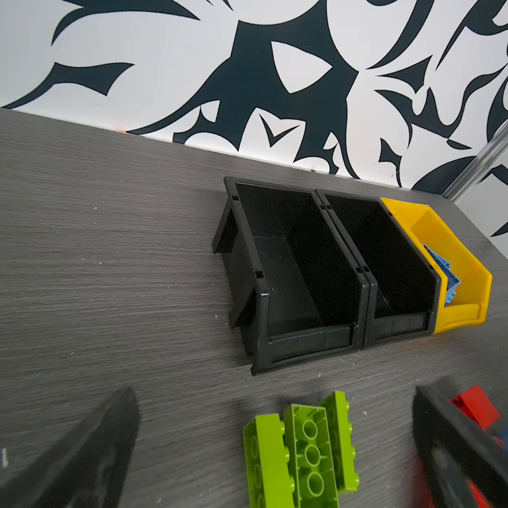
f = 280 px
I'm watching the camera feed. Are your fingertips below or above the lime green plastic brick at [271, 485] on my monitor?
above

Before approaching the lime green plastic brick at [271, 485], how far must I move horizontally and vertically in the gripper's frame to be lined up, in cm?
0.1 to the right; 12.5 down

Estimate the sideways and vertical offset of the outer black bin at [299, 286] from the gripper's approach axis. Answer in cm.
3.8 to the right; 11.6 down

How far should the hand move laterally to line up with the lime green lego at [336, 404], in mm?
56 to the right

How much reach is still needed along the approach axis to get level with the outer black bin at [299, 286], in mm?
231

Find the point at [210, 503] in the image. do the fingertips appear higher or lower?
higher

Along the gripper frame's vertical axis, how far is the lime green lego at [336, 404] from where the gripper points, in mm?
131 down

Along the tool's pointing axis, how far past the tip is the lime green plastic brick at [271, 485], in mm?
35

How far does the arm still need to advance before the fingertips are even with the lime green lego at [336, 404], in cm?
9.3

